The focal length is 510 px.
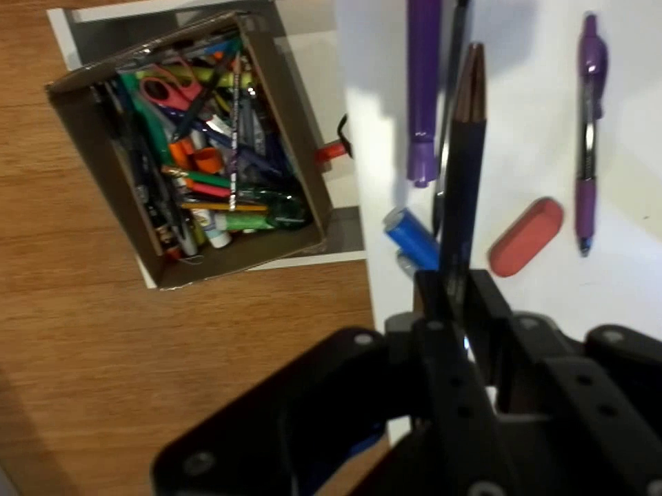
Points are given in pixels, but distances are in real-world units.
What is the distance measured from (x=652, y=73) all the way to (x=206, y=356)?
46.43 inches

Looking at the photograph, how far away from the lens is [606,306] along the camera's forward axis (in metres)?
0.343

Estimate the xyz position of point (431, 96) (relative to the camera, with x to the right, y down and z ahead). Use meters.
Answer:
(0.055, -0.083, 0.276)

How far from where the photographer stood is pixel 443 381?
0.096 m

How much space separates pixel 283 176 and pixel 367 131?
0.891 ft

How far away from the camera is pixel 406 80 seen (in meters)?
0.284

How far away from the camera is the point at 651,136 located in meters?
0.292

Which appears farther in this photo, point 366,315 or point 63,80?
point 366,315

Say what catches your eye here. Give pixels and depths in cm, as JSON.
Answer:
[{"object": "purple marker", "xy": [425, 76], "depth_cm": 27.1}, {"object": "black pen", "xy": [464, 164], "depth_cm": 15.0}, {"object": "red eraser", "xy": [525, 236], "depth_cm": 31.2}, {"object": "purple pen", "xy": [587, 138], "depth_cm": 28.9}]

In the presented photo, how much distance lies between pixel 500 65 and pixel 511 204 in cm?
8.5

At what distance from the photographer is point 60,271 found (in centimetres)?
120.6

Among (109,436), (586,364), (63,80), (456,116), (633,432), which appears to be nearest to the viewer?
(633,432)

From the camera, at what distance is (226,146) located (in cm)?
54.4

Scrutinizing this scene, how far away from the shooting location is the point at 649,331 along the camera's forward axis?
1.144 feet

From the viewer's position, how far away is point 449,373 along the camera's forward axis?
9.9cm

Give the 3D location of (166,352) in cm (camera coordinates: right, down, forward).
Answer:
(-40.7, 26.0, 128.4)

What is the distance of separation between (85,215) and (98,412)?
22.45 inches

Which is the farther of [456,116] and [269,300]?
[269,300]
